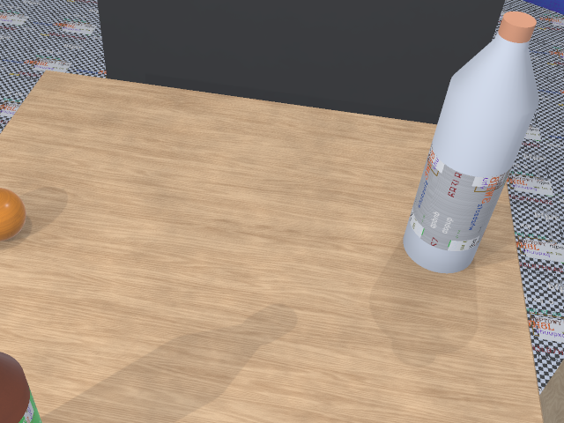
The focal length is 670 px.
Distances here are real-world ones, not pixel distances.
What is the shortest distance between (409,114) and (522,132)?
67.9 centimetres

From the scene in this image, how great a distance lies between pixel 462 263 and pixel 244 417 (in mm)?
324

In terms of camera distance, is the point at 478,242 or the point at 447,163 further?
the point at 478,242

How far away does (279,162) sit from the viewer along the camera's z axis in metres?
0.933

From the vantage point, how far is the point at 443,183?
726mm

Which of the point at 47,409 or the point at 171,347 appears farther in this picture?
the point at 171,347

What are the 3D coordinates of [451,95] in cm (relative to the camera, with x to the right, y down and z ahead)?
(16.9, -11.6, 67.5)

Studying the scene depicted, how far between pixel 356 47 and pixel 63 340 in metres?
0.801

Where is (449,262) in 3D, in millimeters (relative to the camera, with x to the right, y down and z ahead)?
(198, 60, 797)

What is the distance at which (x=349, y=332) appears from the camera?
2.421 ft

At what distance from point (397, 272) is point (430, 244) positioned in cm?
5.3

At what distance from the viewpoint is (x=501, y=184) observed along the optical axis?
726mm

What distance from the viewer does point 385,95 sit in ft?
4.332

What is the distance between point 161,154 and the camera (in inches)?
36.47

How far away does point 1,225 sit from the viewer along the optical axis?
0.755m

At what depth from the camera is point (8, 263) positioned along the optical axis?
0.768m

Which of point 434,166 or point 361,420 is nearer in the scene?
point 361,420

